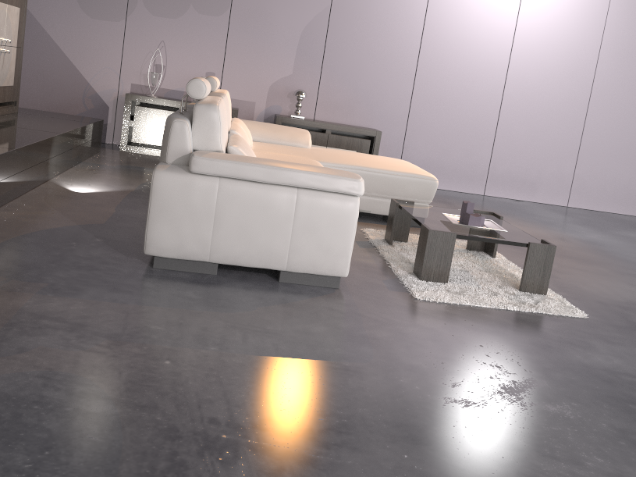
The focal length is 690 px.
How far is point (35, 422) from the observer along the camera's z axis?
68.5 inches

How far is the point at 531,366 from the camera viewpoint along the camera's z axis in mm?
2620

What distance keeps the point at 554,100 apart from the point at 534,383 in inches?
224

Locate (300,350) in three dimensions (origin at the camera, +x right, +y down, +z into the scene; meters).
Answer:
(-0.06, 0.39, 2.44)

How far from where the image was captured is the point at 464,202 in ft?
12.7

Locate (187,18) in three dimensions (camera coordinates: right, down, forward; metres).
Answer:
(-1.31, -2.20, 6.84)

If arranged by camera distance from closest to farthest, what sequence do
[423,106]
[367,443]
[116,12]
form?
[367,443] → [116,12] → [423,106]

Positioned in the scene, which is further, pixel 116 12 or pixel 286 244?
pixel 116 12

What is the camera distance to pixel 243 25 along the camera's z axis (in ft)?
22.7

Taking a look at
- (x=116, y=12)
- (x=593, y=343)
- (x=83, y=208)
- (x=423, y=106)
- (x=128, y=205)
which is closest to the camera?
(x=593, y=343)

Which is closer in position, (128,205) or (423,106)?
(128,205)

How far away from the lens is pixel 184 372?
83.9 inches

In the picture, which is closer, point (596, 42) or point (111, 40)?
point (111, 40)

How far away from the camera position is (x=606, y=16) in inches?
287

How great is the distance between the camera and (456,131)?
7.41m

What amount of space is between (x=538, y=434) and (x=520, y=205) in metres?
5.45

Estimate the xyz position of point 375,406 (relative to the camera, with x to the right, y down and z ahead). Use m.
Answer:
(0.17, 0.50, 2.10)

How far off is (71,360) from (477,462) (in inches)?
47.3

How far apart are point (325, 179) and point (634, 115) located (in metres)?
5.82

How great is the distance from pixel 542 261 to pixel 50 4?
5431 millimetres

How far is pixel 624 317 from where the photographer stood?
3.50 metres

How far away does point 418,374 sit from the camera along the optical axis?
239cm

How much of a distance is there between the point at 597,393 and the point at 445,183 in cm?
522
